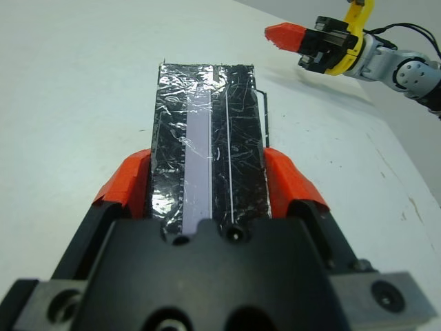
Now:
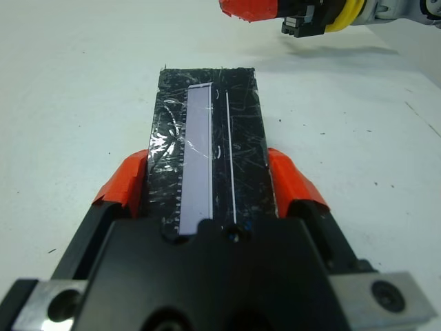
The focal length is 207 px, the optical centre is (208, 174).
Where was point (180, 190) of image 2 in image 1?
moved
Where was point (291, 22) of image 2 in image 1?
[306, 59]
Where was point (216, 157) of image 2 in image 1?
moved
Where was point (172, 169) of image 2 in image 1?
moved
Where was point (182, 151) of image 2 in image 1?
moved
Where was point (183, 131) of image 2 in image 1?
moved
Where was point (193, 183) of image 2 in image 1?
moved
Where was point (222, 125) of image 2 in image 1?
moved
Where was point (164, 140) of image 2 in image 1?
moved
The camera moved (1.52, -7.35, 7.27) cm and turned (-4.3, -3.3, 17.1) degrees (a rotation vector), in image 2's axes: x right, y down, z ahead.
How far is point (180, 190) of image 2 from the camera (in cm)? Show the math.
Same point in image 1: it moved, so can't triangulate
Depth ≈ 9.8 cm
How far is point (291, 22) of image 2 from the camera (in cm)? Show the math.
Same point in image 1: (306, 59)
Lens distortion: small
Corrected for the turn = (306, 59) rotated by (4.3, 3.3, -17.1) degrees = (282, 7)
Shift in y = 7 − 22 = -15 px
Pixels from centre = 7 − 174 = -167 px
Depth = (focal length × move down − pixels from centre × move ahead) / shift = (207 × (-7.35) − (-167) × 7.27) / (-15) = (-1521.45 − (-1214.09)) / (-15) = -307.36 / (-15) = 20.5 cm
